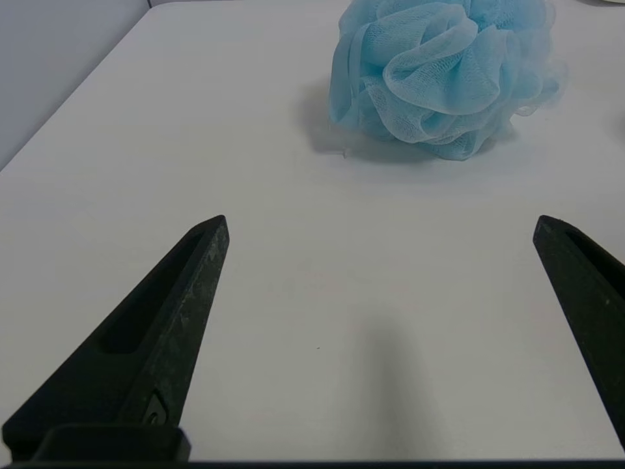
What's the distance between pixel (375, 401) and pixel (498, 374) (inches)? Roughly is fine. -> That's roughly 2 inches.
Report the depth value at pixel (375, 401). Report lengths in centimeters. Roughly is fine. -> I'd estimate 17 centimeters.
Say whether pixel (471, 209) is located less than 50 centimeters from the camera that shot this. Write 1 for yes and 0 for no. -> 1
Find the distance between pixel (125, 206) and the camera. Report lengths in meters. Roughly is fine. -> Somewhere near 0.28 meters.
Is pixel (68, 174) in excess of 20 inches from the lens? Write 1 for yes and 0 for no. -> 0
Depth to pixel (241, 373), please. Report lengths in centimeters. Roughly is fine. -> Depth: 19 centimeters.
